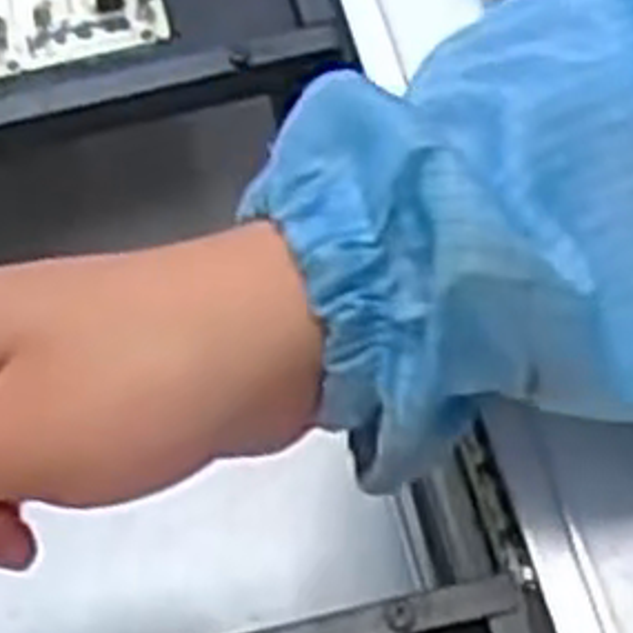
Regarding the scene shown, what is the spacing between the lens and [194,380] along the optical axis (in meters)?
0.326

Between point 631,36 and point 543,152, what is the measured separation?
39mm

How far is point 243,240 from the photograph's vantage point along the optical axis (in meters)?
0.341

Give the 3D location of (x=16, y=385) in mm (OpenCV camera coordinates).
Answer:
(-63, 15, 319)

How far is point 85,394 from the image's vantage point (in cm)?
32.0

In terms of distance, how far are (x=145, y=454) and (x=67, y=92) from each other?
0.157 metres

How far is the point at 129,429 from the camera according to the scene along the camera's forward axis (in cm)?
32.5

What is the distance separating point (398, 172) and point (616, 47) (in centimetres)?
6.6

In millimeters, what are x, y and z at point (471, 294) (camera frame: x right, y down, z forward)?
(32, -5, 321)

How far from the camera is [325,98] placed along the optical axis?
353 mm

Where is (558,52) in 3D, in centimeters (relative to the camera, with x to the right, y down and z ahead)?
(5.6, -6.1, 36.3)

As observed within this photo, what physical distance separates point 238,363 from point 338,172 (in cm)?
4.9

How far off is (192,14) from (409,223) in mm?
170

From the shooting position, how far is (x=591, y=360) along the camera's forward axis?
339 mm

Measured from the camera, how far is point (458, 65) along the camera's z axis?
0.390 metres

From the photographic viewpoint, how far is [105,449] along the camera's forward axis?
0.325 meters

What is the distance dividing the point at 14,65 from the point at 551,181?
0.195 m

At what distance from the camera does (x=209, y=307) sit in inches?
12.90
